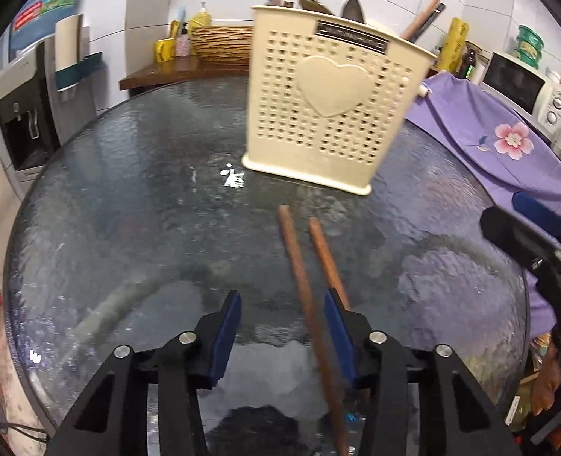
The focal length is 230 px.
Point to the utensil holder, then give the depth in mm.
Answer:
(329, 105), 160 mm

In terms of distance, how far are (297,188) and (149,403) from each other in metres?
0.208

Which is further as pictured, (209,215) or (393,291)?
(209,215)

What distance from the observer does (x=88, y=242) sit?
0.142m

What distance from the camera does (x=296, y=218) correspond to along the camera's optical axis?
19.0cm

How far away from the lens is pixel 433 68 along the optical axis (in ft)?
2.492

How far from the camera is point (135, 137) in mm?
249

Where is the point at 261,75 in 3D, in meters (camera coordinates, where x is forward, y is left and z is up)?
(0.150, 0.015, 0.119)

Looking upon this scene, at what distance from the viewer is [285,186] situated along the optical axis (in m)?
0.214

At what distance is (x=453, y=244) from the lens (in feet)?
0.665

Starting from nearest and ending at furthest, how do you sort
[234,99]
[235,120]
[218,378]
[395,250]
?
[218,378]
[395,250]
[235,120]
[234,99]

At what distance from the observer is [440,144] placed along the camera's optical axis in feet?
1.387

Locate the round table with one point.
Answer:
(134, 215)

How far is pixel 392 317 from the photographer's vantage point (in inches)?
5.57

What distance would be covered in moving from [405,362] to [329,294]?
5.6cm

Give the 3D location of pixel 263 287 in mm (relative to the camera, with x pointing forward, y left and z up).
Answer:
(146, 11, -38)

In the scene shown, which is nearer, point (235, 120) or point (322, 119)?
point (322, 119)

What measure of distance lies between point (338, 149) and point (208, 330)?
6.84 inches

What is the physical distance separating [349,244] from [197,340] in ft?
0.458
